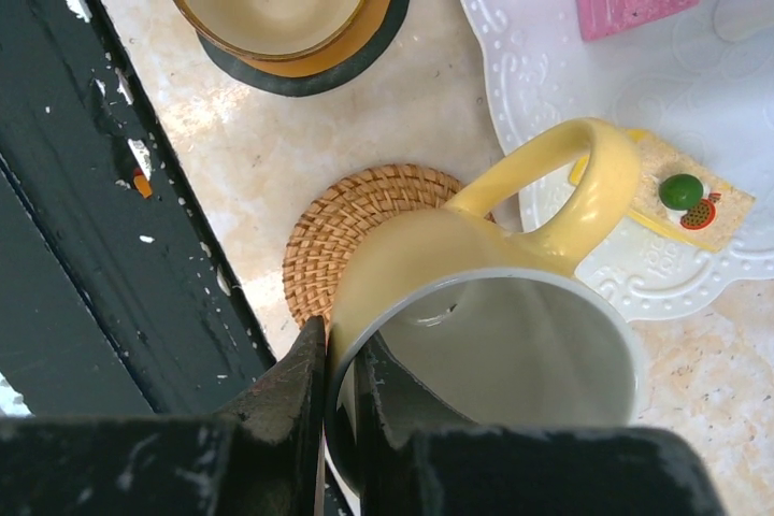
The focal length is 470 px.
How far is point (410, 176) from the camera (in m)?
0.210
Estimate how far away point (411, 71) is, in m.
0.200
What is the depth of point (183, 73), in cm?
19.1
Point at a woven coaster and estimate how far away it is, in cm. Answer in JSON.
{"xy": [386, 190], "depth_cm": 21.0}
